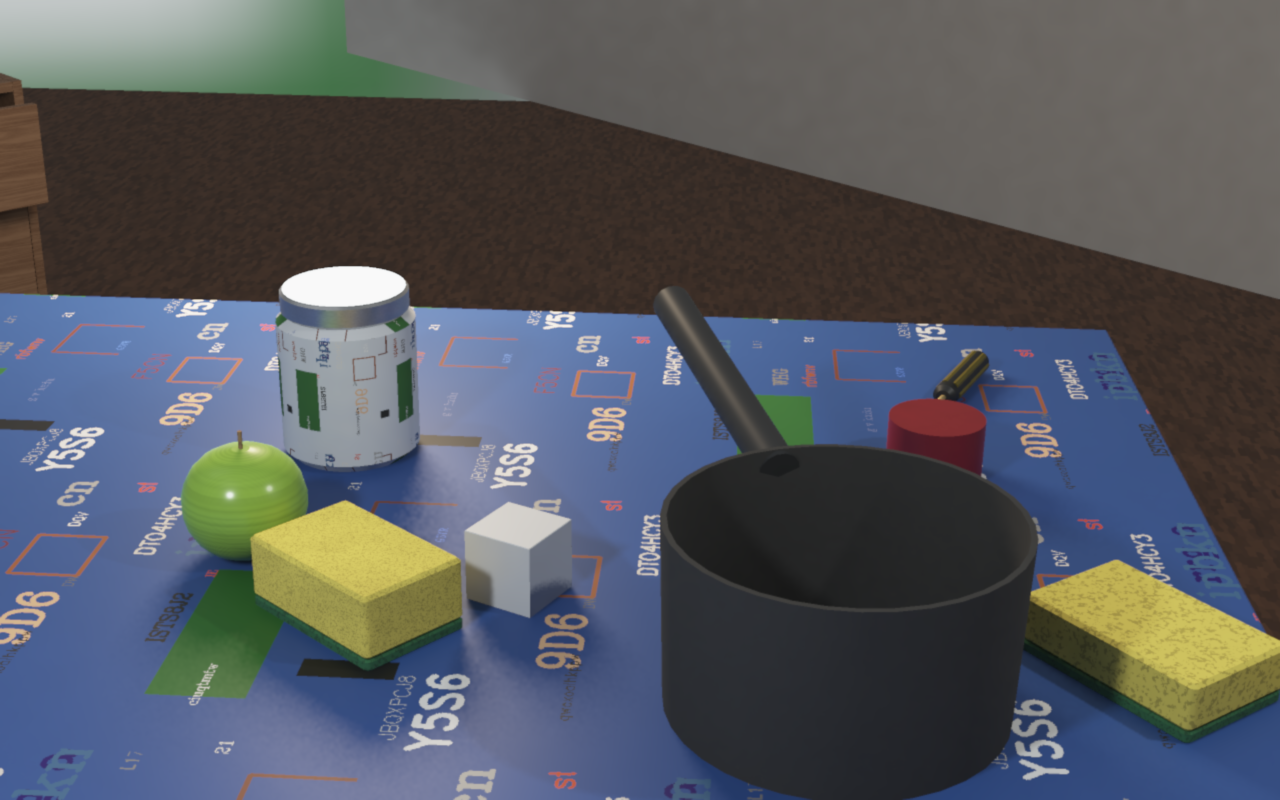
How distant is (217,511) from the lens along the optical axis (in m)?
0.922

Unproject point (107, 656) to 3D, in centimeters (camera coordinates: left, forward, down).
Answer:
(26.1, 86.2, 12.6)

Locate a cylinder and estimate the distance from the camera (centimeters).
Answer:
(939,431), 103.6 centimeters

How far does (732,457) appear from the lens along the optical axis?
0.859m

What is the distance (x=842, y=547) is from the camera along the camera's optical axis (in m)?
0.892

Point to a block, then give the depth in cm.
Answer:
(518, 559), 89.2 cm

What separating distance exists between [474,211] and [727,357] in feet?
11.178

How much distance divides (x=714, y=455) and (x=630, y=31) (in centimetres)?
405.8

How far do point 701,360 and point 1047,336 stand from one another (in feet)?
1.459

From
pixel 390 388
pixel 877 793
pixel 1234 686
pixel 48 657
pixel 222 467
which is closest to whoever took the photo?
pixel 877 793

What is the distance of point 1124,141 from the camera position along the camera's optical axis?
12.910ft

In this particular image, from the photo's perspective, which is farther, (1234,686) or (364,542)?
(364,542)

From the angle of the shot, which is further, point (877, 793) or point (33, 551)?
point (33, 551)

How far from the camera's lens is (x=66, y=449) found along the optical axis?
1.089 metres

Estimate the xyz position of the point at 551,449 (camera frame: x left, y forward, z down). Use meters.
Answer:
(0.055, 1.098, 0.031)

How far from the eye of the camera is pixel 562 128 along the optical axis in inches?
200.20

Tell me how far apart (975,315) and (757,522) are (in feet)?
9.324

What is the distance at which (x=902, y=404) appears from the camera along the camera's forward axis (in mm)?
1074

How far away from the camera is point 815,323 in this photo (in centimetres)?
131.8
